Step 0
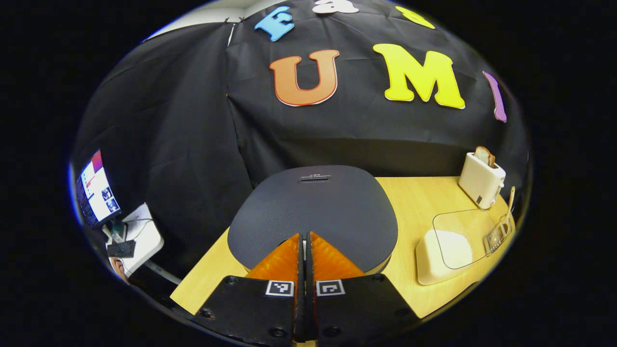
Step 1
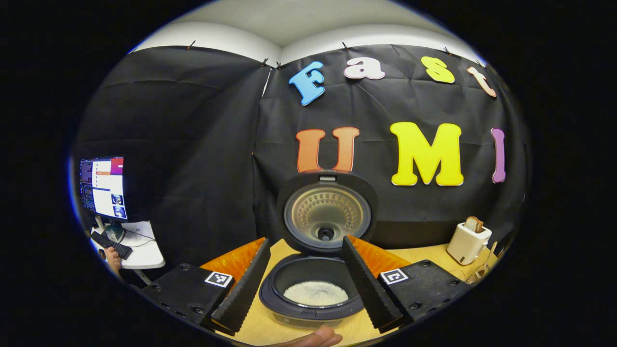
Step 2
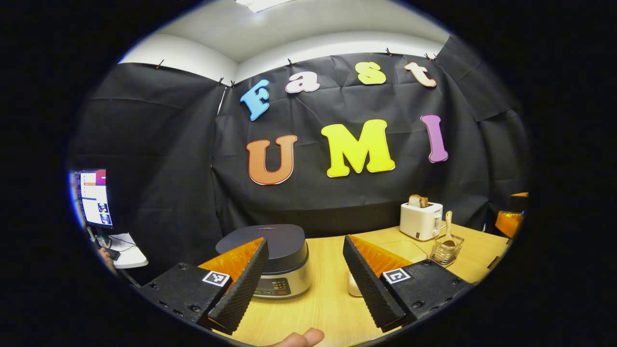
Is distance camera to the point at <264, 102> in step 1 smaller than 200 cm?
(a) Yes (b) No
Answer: a
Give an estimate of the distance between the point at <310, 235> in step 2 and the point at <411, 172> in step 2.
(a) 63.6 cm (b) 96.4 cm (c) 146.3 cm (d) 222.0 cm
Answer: a
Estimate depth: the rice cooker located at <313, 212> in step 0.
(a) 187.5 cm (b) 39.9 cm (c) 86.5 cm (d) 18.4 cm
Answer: d
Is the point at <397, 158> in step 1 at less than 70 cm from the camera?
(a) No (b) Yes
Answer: b
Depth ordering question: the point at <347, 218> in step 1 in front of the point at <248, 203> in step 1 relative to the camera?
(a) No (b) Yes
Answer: b
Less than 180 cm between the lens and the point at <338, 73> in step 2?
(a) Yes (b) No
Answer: a
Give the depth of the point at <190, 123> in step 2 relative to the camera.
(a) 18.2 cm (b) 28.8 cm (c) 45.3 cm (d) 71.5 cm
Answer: d
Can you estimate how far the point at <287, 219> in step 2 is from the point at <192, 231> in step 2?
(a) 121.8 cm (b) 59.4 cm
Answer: b
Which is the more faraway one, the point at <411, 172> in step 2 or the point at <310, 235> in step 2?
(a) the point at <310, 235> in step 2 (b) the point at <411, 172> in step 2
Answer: a
